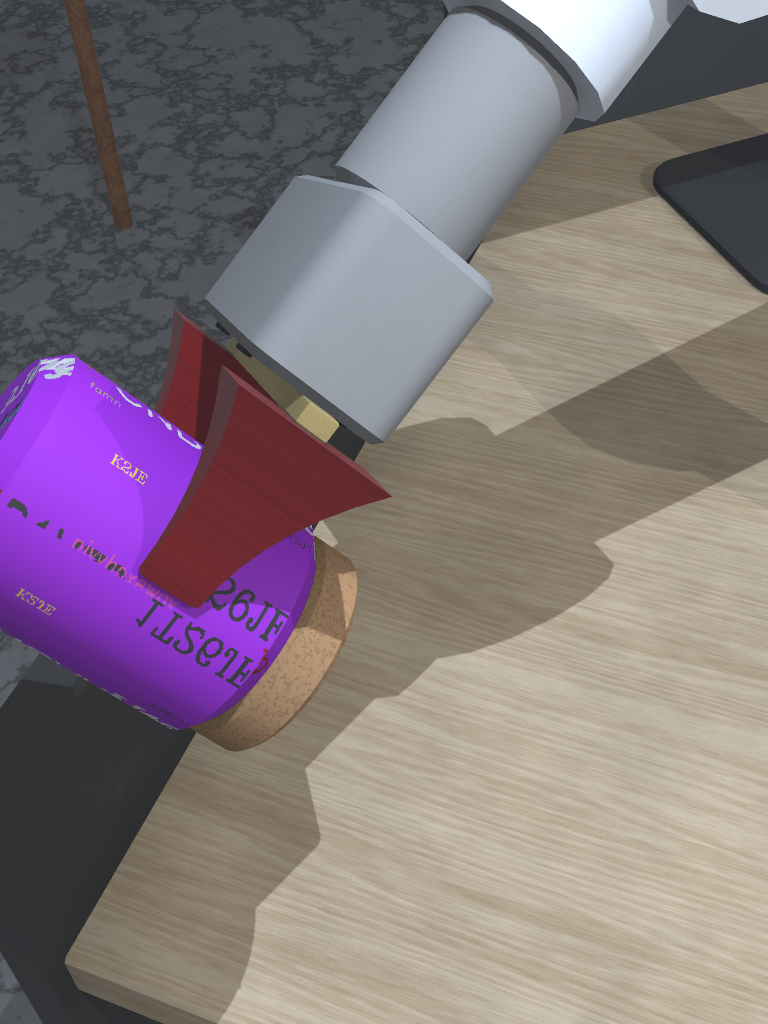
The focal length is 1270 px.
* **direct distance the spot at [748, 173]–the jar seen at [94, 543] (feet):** 2.3
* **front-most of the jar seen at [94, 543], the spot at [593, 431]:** jar seen at [94, 543]
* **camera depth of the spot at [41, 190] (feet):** 6.8
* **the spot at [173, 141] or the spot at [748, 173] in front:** spot at [748, 173]
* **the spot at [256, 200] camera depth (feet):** 6.6
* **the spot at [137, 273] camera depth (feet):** 6.2
